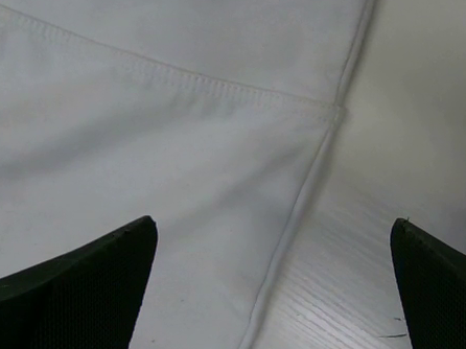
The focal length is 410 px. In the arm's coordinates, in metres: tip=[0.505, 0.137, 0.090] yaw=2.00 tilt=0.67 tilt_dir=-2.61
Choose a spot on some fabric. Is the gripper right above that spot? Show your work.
Fabric: at (155, 71)
Where the gripper would land: (289, 181)
Error right in the picture: about -0.069 m
Error up in the picture: about 0.058 m
Picture right, in the arm's axes = (cos(yaw), sin(yaw)) = (cos(2.00), sin(2.00)) = (-0.416, 0.909)
Picture up, in the arm's axes = (-sin(yaw), cos(yaw)) = (-0.909, -0.416)
Move = error right * picture right + error up * picture up = -0.069 * (-0.416, 0.909) + 0.058 * (-0.909, -0.416) = (-0.024, -0.087) m
New position = tip + move = (0.505, 0.137) + (-0.024, -0.087) = (0.481, 0.050) m
Distance to move = sqrt((-0.024)^2 + (-0.087)^2) = 0.090 m
Lined up (within 0.02 m)? 0.090 >= 0.02, so no
